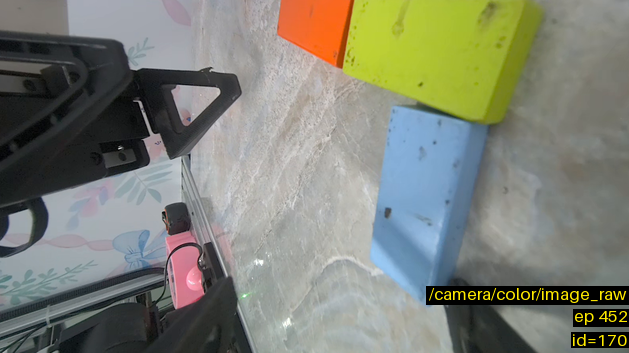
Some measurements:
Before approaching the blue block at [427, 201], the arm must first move 26mm to the right and 33mm up.
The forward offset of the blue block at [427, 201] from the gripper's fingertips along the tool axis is 8mm.
